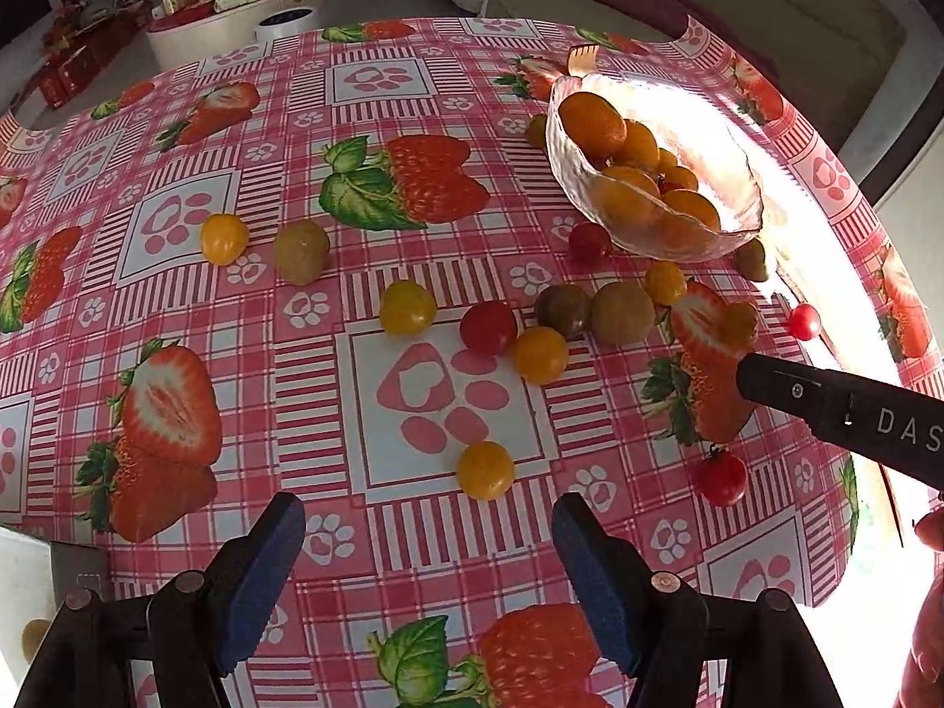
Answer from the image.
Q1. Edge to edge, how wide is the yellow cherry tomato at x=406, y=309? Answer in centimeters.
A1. 2.1 centimeters

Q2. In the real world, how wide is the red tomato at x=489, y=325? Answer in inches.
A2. 0.8 inches

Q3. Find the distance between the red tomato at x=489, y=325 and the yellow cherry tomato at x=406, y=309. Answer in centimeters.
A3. 3.0 centimeters

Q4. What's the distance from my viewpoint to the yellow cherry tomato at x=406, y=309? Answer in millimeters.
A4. 149 millimeters

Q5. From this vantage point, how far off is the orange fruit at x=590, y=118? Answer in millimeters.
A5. 153 millimeters

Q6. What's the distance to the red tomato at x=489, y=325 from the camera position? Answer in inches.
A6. 5.8 inches

